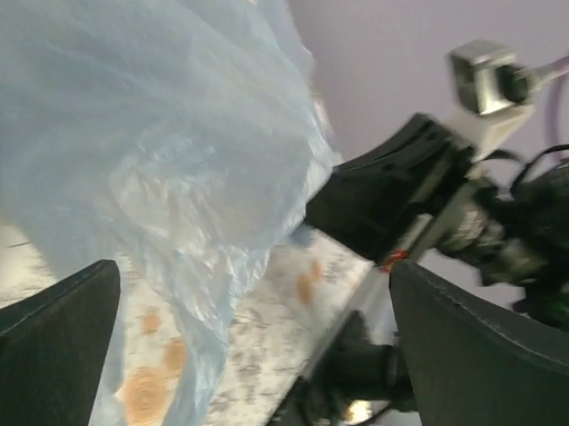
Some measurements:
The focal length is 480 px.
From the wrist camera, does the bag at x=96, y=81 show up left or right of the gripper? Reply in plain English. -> The lateral correction needed for the bag is to the left.
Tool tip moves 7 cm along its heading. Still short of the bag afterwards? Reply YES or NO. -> YES
